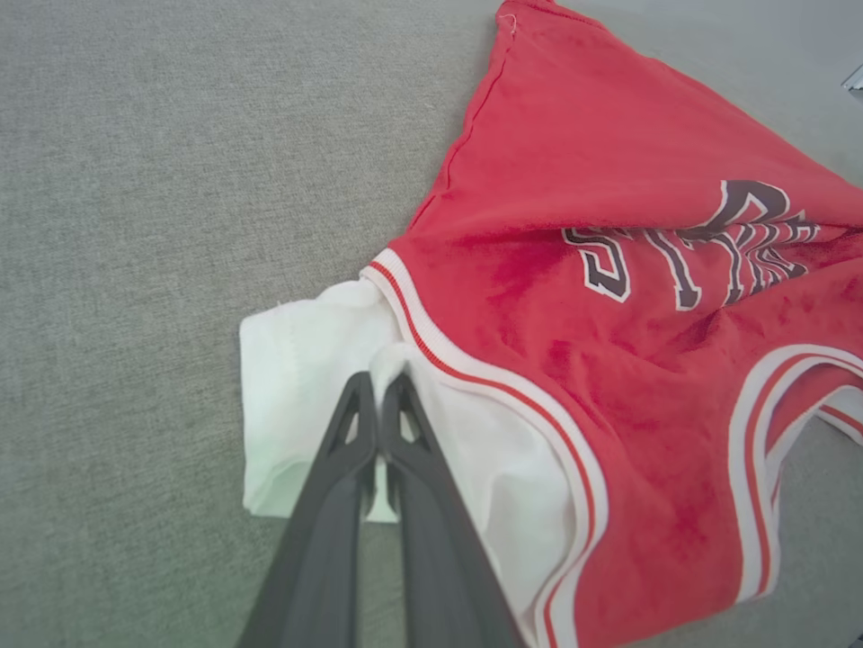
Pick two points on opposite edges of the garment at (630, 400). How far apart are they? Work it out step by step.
Physical size ~ 17.2 cm
Edge pixels: (411, 222), (777, 521)
Size in the image = sqrt((777 - 411)**2 + (521 - 222)**2) = 473 px
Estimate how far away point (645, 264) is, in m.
0.186
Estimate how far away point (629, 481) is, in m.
0.138
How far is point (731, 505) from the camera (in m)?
0.147
